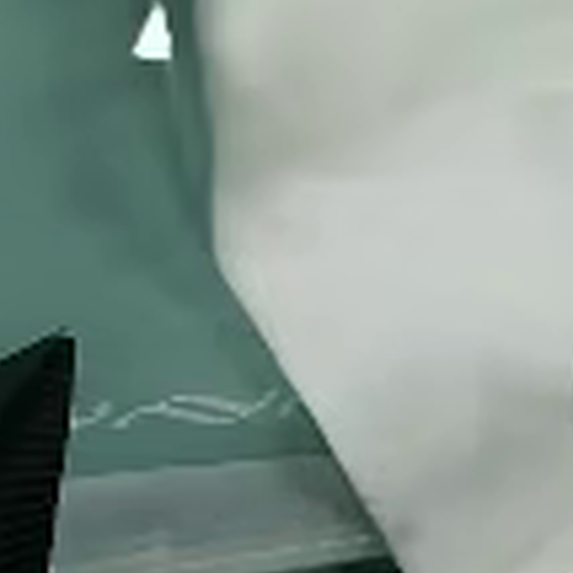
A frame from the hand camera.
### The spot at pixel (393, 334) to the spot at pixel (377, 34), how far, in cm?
7.7 centimetres.

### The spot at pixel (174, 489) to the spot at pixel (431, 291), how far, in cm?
7.3 centimetres.

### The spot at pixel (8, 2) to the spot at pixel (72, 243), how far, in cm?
5.0 centimetres.

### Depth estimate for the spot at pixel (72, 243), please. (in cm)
21.4 centimetres.

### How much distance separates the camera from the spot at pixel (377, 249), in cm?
24.0 centimetres.

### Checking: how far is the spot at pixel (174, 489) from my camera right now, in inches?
11.1 inches.

